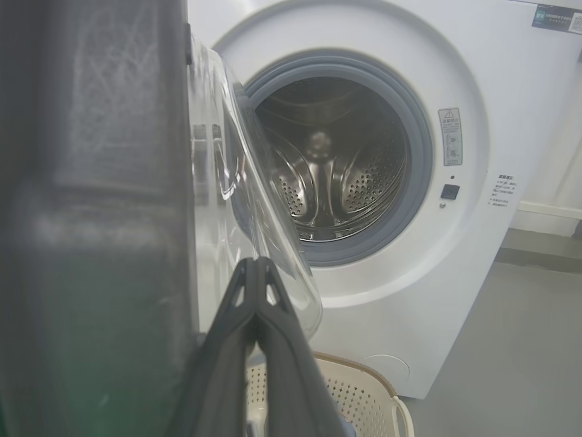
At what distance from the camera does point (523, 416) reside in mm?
617

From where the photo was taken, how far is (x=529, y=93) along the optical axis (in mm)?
373

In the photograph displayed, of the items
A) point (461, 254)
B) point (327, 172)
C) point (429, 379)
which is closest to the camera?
point (461, 254)

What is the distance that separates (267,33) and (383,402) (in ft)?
1.92

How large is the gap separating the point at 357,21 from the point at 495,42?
0.16 m

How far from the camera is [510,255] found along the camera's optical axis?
1.22 m

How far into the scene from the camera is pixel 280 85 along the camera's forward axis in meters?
0.40

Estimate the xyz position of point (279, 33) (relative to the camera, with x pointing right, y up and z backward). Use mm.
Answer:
(-15, 238, -372)

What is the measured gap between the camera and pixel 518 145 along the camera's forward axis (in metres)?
0.40

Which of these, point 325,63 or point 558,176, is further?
point 558,176

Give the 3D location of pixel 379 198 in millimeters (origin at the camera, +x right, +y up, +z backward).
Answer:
(143, 32, -496)

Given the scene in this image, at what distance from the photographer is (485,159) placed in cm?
41.6

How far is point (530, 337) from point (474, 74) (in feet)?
2.63

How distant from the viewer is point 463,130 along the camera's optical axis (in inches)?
16.17

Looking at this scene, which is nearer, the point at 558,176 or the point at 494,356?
the point at 494,356

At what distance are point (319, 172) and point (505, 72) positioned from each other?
444 mm

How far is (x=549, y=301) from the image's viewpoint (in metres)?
1.01

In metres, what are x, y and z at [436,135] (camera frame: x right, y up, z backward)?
(0.199, 0.114, -0.418)

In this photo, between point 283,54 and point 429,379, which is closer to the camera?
point 283,54

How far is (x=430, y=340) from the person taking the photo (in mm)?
536

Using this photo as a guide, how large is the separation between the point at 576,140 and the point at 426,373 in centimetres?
118.6

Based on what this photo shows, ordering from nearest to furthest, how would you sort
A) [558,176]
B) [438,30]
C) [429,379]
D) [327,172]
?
[438,30]
[429,379]
[327,172]
[558,176]

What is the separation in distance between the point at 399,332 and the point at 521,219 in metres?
1.19
